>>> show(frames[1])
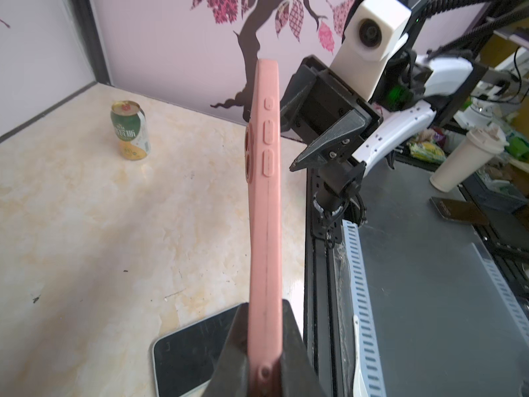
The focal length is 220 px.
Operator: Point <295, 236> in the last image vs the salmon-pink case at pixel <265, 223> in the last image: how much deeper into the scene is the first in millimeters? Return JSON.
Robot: {"estimate_mm": 421}
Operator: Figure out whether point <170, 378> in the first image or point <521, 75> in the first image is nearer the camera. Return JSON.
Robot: {"estimate": "point <170, 378> in the first image"}
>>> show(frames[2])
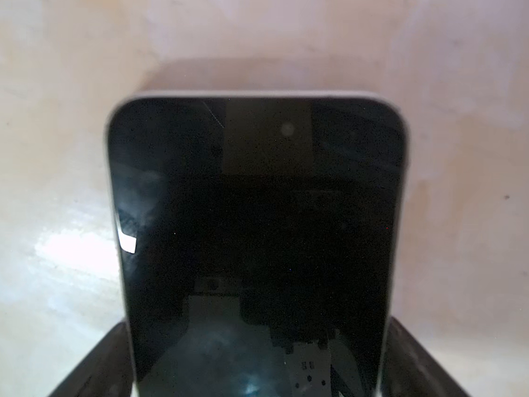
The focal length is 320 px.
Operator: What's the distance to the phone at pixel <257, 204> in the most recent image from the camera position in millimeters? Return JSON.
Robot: {"estimate_mm": 77}
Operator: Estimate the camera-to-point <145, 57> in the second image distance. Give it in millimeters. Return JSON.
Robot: {"estimate_mm": 74}
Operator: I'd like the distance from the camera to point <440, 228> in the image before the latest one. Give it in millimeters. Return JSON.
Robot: {"estimate_mm": 620}
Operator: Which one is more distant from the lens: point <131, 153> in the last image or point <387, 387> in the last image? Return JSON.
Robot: {"estimate": "point <387, 387> in the last image"}
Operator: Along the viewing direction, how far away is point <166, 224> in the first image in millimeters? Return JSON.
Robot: {"estimate_mm": 446}
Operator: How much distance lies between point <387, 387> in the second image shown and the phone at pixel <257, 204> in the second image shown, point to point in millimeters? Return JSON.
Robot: {"estimate_mm": 62}
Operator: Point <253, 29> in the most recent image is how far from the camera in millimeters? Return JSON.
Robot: {"estimate_mm": 72}
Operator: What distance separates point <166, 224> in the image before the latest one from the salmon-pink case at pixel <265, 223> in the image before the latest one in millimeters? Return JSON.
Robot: {"estimate_mm": 419}
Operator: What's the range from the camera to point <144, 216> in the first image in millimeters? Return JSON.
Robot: {"estimate_mm": 445}
